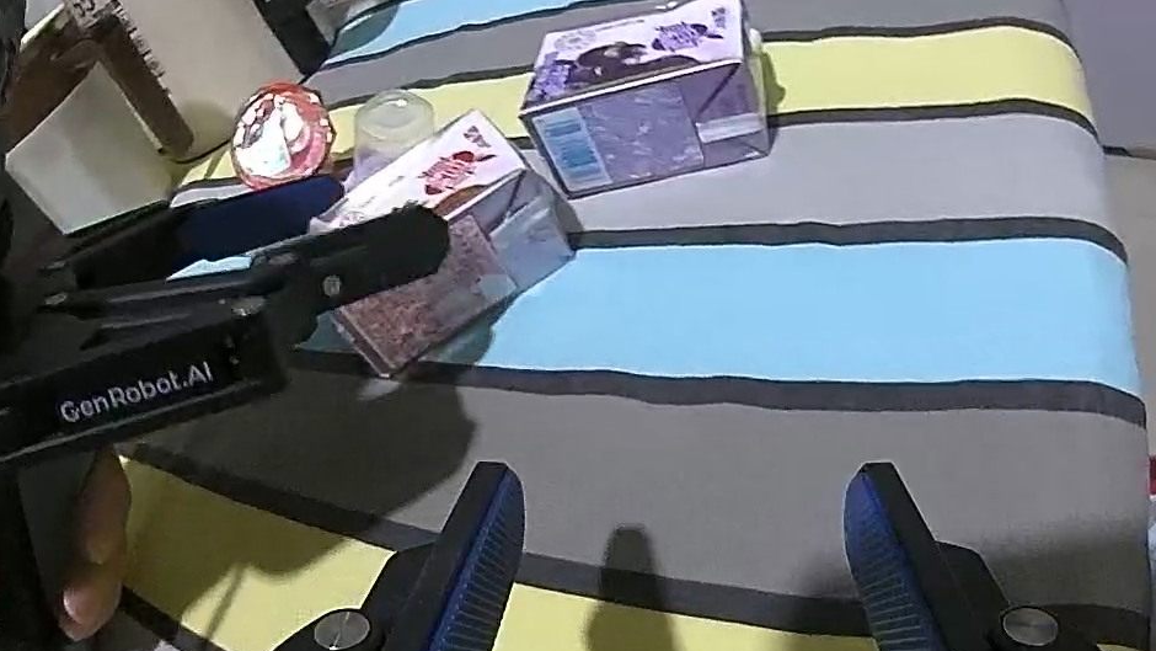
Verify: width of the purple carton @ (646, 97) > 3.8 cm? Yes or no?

Yes.

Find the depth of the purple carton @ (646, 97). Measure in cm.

21.6

